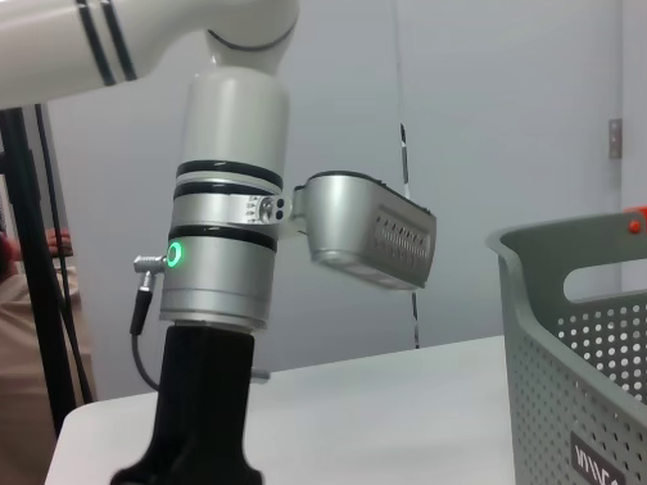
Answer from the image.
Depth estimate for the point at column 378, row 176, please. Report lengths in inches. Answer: ~35.3 inches
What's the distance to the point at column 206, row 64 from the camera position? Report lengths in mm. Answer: ~845 millimetres
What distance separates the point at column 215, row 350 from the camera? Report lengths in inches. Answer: ~16.6 inches
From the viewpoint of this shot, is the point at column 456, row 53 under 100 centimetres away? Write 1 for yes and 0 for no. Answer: 1
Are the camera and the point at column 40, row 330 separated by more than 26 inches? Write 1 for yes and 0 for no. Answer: 1
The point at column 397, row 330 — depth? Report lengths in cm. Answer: ~95.3 centimetres
